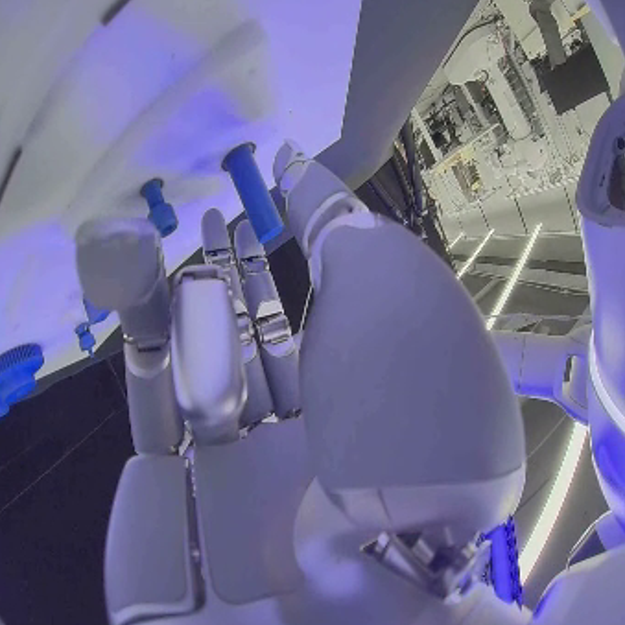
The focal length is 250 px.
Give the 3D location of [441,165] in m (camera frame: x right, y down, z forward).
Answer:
(1.562, -1.385, 2.501)

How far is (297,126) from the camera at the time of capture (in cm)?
14.8

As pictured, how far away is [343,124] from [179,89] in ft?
0.55

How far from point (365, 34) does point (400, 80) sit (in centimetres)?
10.4

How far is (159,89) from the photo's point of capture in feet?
0.19

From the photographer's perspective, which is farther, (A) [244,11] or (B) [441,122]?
(B) [441,122]

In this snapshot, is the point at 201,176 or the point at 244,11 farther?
the point at 201,176

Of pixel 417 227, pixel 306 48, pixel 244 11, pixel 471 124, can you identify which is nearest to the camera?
pixel 244 11

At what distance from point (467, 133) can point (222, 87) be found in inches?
143.16

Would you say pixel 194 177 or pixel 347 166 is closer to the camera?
pixel 194 177

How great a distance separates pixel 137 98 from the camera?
5.5cm

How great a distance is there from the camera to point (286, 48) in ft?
0.26

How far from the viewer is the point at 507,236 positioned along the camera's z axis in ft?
11.74

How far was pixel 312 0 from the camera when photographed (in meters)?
0.06

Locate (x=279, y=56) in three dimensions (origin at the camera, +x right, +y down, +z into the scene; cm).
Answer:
(-1.5, -8.7, 8.2)

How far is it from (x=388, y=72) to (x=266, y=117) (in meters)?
0.11

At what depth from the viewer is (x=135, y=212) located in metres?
0.10

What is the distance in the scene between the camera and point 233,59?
0.07 meters

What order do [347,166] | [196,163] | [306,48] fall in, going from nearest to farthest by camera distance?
[306,48] < [196,163] < [347,166]

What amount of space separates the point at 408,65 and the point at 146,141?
7.97 inches

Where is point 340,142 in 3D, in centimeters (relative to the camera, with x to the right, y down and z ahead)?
(2.9, -14.2, 23.3)

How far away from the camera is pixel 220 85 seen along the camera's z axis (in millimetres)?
76

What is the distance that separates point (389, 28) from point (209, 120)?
11.4cm
